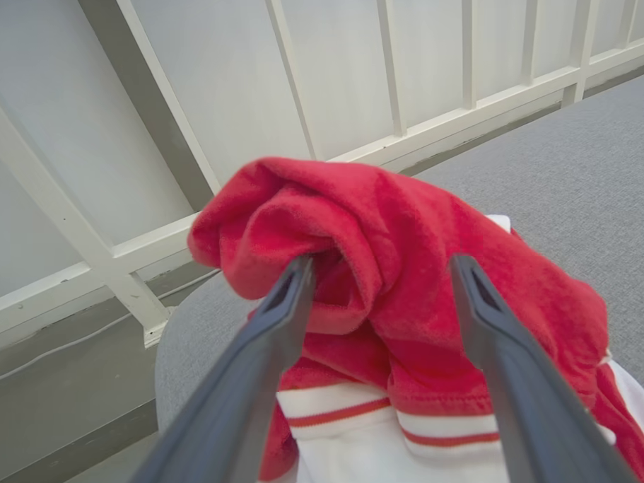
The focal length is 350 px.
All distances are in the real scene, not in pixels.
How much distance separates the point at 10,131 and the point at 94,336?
1.201ft

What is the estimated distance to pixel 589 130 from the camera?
326 mm

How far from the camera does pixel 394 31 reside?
0.569m

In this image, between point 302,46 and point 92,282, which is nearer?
point 92,282

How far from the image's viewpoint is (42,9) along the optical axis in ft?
1.904

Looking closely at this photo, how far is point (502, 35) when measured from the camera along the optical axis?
0.748 meters

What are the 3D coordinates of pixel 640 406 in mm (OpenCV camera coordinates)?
(148, 78, 140)

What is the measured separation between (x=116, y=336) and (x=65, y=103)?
425 mm

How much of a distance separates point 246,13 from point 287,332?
763 millimetres

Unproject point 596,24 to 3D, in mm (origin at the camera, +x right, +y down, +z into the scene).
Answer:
(761, -608, 836)

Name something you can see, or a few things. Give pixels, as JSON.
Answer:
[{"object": "clothing", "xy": [405, 218]}]

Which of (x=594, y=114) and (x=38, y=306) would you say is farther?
(x=38, y=306)

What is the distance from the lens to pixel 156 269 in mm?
753

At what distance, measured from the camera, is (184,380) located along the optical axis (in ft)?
0.793

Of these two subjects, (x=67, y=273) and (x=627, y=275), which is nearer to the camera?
(x=627, y=275)

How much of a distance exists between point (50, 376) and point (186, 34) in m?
0.637

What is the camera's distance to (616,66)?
0.920 metres

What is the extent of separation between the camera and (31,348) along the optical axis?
0.679 meters
